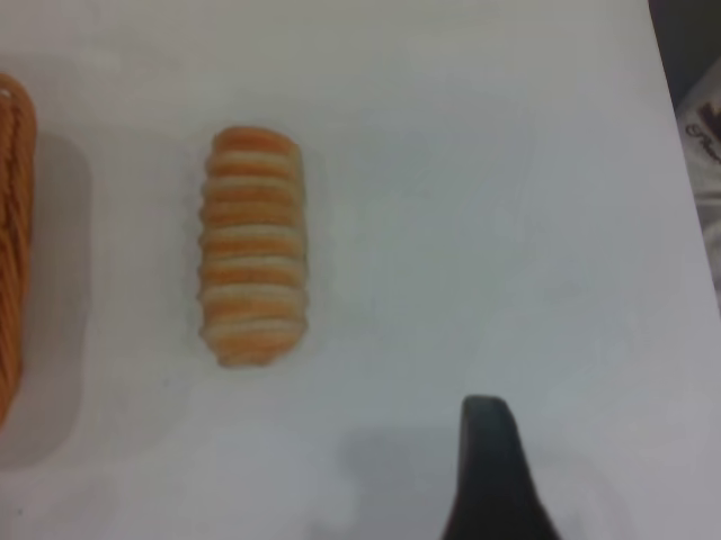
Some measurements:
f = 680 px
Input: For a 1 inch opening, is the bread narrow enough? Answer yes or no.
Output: no
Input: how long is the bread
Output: about 5.7 inches
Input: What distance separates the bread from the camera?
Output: about 15.4 inches
